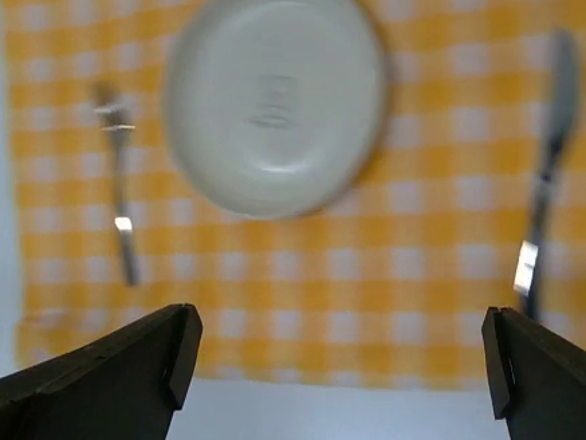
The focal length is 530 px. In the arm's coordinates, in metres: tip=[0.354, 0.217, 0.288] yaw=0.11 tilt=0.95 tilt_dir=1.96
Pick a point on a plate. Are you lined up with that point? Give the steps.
Plate: pixel (274, 98)
Going straight down, the gripper lands at: (480, 286)
Error right in the picture ≈ -0.168 m
Error up in the picture ≈ 0.154 m
Picture right, in the arm's axes = (cos(yaw), sin(yaw)) = (cos(0.11), sin(0.11)) = (0.994, 0.110)
Picture up, in the arm's axes = (-sin(yaw), cos(yaw)) = (-0.110, 0.994)
Move = error right × picture right + error up × picture up = -0.168 × (0.994, 0.110) + 0.154 × (-0.110, 0.994) = (-0.184, 0.135) m
Goal = tip + move = (0.354, 0.217) + (-0.184, 0.135) = (0.170, 0.352) m
Distance to move = √((-0.184)² + 0.135²) = 0.228 m
Lined up (within 0.02 m)? 0.228 ≥ 0.02, so no
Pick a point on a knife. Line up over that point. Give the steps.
Knife: pixel (563, 114)
Going straight down, the gripper lands at: (480, 286)
Error right in the picture ≈ 0.059 m
Error up in the picture ≈ 0.121 m
Picture right, in the arm's axes = (cos(yaw), sin(yaw)) = (cos(0.11), sin(0.11)) = (0.994, 0.110)
Picture up, in the arm's axes = (-sin(yaw), cos(yaw)) = (-0.110, 0.994)
Move = error right × picture right + error up × picture up = 0.059 × (0.994, 0.110) + 0.121 × (-0.110, 0.994) = (0.045, 0.127) m
Goal = tip + move = (0.354, 0.217) + (0.045, 0.127) = (0.399, 0.344) m
Distance to move = √(0.045² + 0.127²) = 0.135 m
Lined up before the move (within 0.02 m)? 0.135 ≥ 0.02, so no
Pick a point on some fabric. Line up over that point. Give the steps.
Fabric: pixel (369, 290)
Going straight down, the gripper lands at: (480, 286)
Error right in the picture ≈ -0.086 m
Error up in the picture ≈ -0.005 m
Picture right, in the arm's axes = (cos(yaw), sin(yaw)) = (cos(0.11), sin(0.11)) = (0.994, 0.110)
Picture up, in the arm's axes = (-sin(yaw), cos(yaw)) = (-0.110, 0.994)
Move = error right × picture right + error up × picture up = -0.086 × (0.994, 0.110) + (-0.005) × (-0.110, 0.994) = (-0.085, -0.014) m
Goal = tip + move = (0.354, 0.217) + (-0.085, -0.014) = (0.269, 0.203) m
Distance to move = √((-0.085)² + (-0.014)²) = 0.086 m
Lined up before the move (within 0.02 m)? 0.086 ≥ 0.02, so no
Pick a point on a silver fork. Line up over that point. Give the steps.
Silver fork: pixel (110, 109)
Going straight down, the gripper lands at: (480, 286)
Error right in the picture ≈ -0.342 m
Error up in the picture ≈ 0.163 m
Picture right, in the arm's axes = (cos(yaw), sin(yaw)) = (cos(0.11), sin(0.11)) = (0.994, 0.110)
Picture up, in the arm's axes = (-sin(yaw), cos(yaw)) = (-0.110, 0.994)
Move = error right × picture right + error up × picture up = -0.342 × (0.994, 0.110) + 0.163 × (-0.110, 0.994) = (-0.358, 0.124) m
Goal = tip + move = (0.354, 0.217) + (-0.358, 0.124) = (-0.004, 0.341) m
Distance to move = √((-0.358)² + 0.124²) = 0.379 m
Lined up before the move (within 0.02 m)? 0.379 ≥ 0.02, so no
